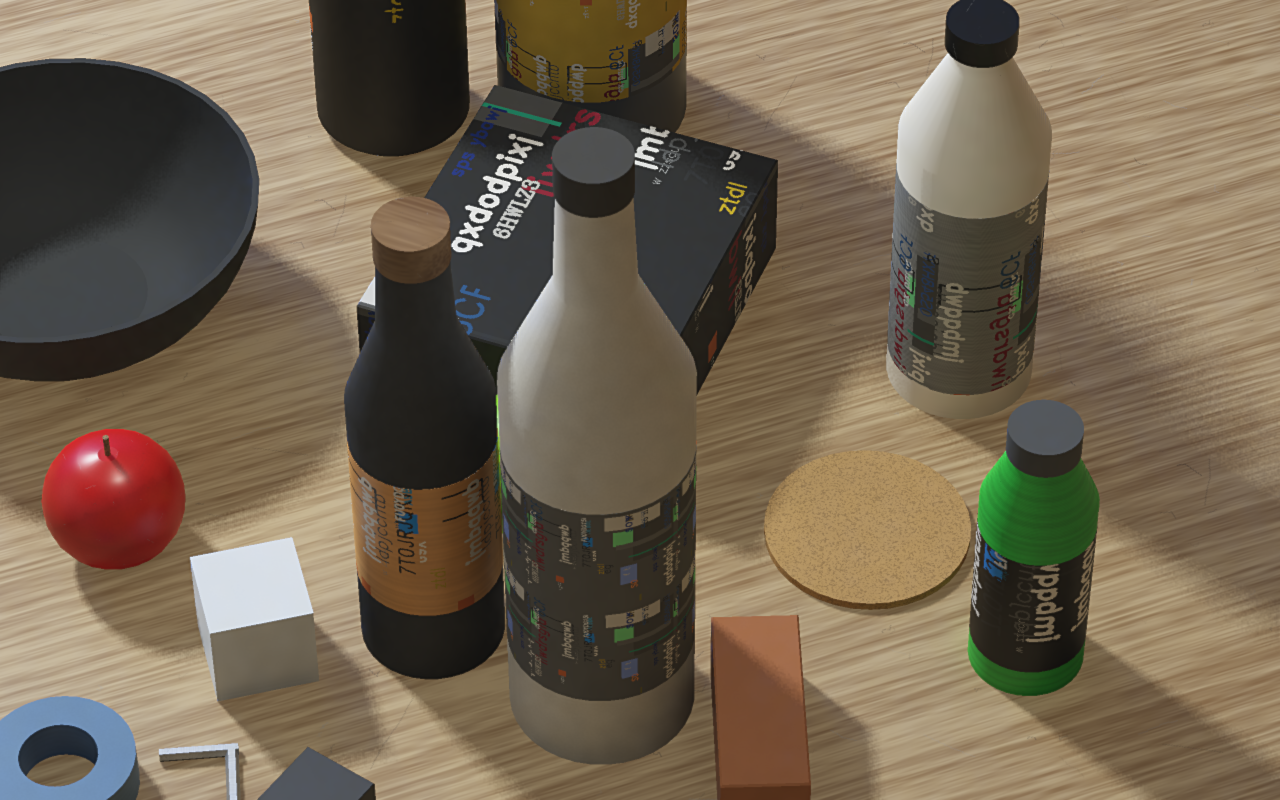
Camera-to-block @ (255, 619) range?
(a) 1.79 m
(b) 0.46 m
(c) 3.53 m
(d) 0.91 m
a
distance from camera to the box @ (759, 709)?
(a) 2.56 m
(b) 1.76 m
b
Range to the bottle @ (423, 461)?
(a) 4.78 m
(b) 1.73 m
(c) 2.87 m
b
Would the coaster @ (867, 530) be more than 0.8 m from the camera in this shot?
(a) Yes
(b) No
a
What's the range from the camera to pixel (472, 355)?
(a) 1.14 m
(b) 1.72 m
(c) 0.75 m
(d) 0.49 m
b
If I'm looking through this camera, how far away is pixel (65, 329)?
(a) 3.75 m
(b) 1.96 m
b
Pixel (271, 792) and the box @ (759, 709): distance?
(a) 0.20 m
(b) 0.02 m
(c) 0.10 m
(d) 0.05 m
a
